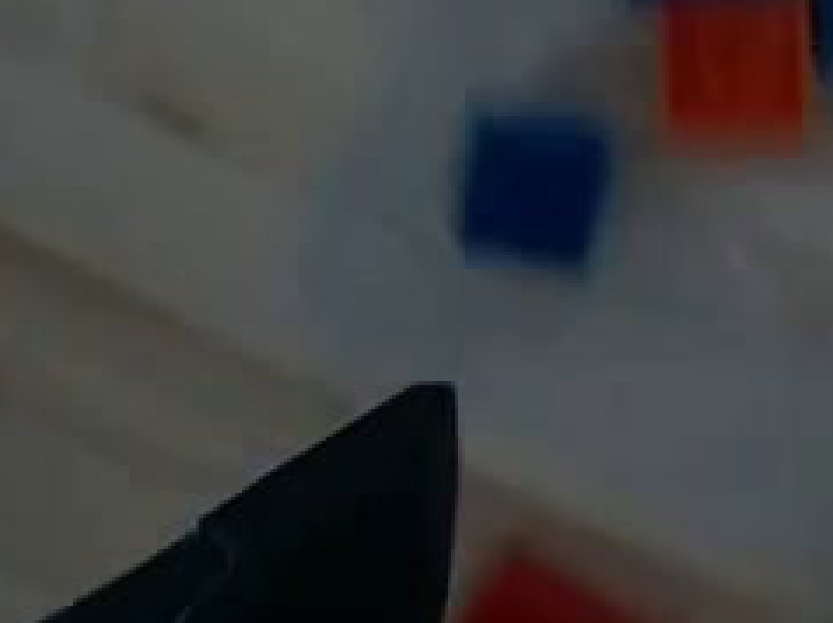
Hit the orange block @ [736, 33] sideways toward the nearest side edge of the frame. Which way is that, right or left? Right
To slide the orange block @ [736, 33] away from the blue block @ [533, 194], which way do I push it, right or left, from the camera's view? Right
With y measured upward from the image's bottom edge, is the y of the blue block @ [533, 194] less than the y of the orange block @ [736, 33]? Yes
